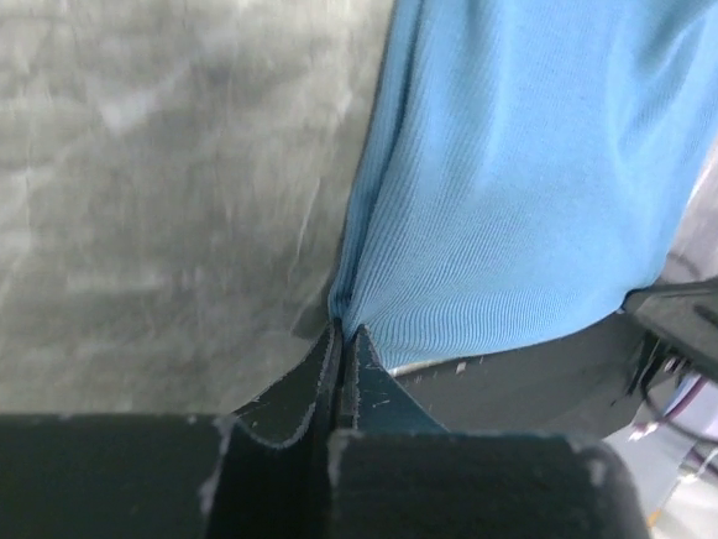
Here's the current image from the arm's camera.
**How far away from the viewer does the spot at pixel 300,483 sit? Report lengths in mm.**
51 millimetres

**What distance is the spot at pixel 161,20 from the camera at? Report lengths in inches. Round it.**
4 inches

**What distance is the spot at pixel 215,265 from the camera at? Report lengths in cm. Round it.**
13 centimetres

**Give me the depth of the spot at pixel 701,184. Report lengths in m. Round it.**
0.28 metres

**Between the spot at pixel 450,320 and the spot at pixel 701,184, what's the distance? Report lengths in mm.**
209 millimetres

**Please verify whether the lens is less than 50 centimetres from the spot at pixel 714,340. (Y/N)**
Y

